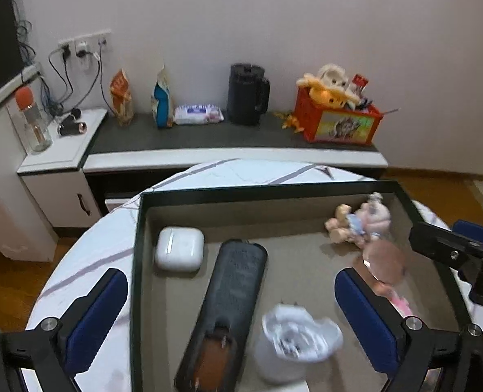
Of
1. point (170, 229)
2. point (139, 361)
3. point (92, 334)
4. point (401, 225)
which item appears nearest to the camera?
point (92, 334)

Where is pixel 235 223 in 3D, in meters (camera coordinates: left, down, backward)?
(0.005, 0.026, -0.245)

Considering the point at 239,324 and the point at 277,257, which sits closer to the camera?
the point at 239,324

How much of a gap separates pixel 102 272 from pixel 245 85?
2.642 ft

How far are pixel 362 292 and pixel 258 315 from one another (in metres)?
0.130

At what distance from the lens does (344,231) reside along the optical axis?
232 mm

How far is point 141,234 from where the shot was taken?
18.6 centimetres

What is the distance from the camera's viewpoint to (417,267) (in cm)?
21.7

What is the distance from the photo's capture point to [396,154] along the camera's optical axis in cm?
137.8

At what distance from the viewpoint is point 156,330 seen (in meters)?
0.174

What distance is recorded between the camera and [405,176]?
1.533 metres

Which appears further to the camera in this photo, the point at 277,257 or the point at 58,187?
the point at 58,187

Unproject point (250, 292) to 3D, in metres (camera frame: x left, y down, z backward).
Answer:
(-0.008, 0.080, -0.197)

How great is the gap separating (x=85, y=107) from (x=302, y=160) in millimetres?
943

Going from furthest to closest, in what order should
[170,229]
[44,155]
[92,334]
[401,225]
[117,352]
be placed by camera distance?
1. [44,155]
2. [401,225]
3. [170,229]
4. [117,352]
5. [92,334]

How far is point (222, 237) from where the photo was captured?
0.798 feet

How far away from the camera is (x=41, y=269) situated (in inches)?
33.14

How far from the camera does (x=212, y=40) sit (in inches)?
32.38

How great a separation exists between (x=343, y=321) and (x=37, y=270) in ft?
4.037

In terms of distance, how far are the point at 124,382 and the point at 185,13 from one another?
1.010m

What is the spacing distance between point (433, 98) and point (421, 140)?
12.56 inches

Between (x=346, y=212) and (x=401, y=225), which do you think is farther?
(x=401, y=225)

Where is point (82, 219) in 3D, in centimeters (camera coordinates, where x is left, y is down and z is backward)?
(66.3, 10.0, -89.9)
